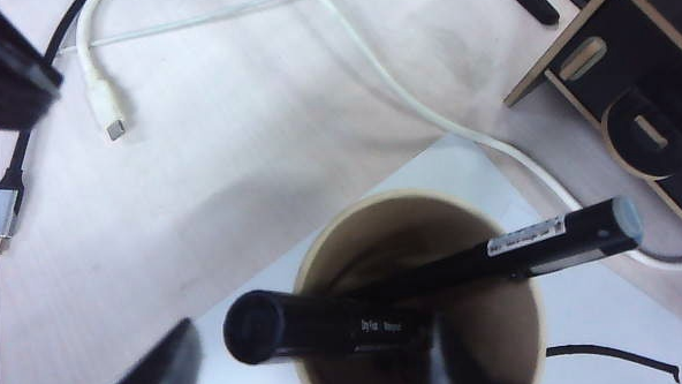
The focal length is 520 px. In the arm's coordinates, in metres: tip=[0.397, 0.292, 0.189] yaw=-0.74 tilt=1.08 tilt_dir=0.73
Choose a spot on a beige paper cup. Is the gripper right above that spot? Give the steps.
Beige paper cup: pixel (391, 231)
Going straight down, the gripper lands at: (308, 341)
Gap right in the picture ≈ 0.030 m
Gap up in the picture ≈ 0.045 m
Picture right, in the arm's axes = (cos(yaw), sin(yaw)) = (cos(-0.74), sin(-0.74)) = (0.738, -0.674)
Picture up, in the arm's axes = (-sin(yaw), cos(yaw)) = (0.674, 0.738)
Move = gap right * picture right + gap up * picture up = 0.030 * (0.738, -0.674) + 0.045 * (0.674, 0.738) = (0.052, 0.013) m
Target = tip + move = (0.397, 0.292) + (0.052, 0.013) = (0.449, 0.305) m
Distance to move = sqrt(0.052^2 + 0.013^2) = 0.054 m
Lined up (within 0.02 m)? 0.054 >= 0.02, so no
